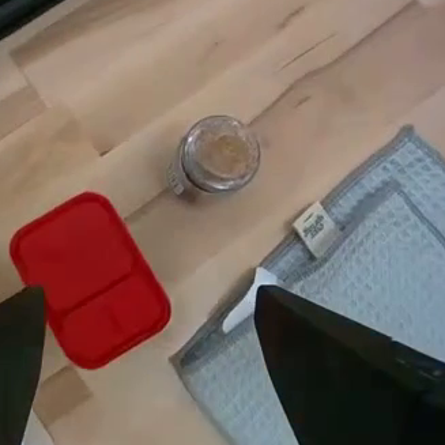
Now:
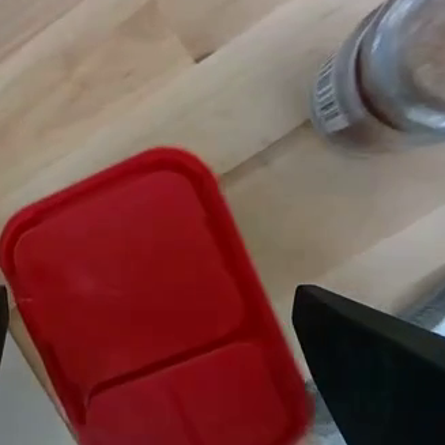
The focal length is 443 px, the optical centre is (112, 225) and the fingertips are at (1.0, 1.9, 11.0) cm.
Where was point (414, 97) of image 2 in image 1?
[205, 174]
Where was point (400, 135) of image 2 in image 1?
[206, 193]
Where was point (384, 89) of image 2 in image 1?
[193, 170]
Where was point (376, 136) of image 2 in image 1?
[197, 195]
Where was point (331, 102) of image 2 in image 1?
[174, 178]
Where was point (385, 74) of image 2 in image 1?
[191, 163]
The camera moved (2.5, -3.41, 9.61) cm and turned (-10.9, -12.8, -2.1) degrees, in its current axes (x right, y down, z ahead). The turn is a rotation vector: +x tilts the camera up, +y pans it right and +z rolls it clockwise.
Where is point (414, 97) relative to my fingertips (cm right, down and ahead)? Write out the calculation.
Same point in image 1: (205, 174)
Lens distortion: small
With the camera's turn undone = (205, 174) rotated by (10.9, 12.8, 2.1) degrees = (326, 83)
Parallax in x = 326 - 414 = -88 px
Pixels from centre = 326 - 112 = 214 px
Depth = (focal length * move right - pixels from centre * move ahead) / parallax = (443 * 2.5 - 214 * 9.61) / (-88) = (1107.5 - 2056.54) / (-88) = -949.04 / (-88) = 10.8 cm
Right of the camera: about 7.5 cm
Down from the camera: about -3.2 cm
Offset = (right, down, depth) - fingertips = (7.5, -3.2, 10.8) - (1.0, 1.9, 11.0) = (6.5, -5.1, -0.2) cm
Between the fingers? no
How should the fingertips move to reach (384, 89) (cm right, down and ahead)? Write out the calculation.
Same point in image 1: (193, 170)
Lens distortion: small
With the camera's turn undone = (193, 170) rotated by (10.9, 12.8, 2.1) degrees = (312, 79)
Parallax in x = 312 - 384 = -72 px
Pixels from centre = 312 - 112 = 200 px
Depth = (focal length * move right - pixels from centre * move ahead) / parallax = (443 * 2.5 - 200 * 9.61) / (-72) = (1107.5 - 1922) / (-72) = -814.5 / (-72) = 11.3 cm
Right of the camera = (x - centre x) * depth / focal length = (384 - 112) * 11.3 / 443 = 6.9 cm
Down from the camera = (y - centre y) * depth / focal length = (89 - 225) * 11.3 / 443 = -3.5 cm
Offset = (right, down, depth) - fingertips = (6.9, -3.5, 11.3) - (1.0, 1.9, 11.0) = (5.9, -5.4, 0.3) cm
Between the fingers? no
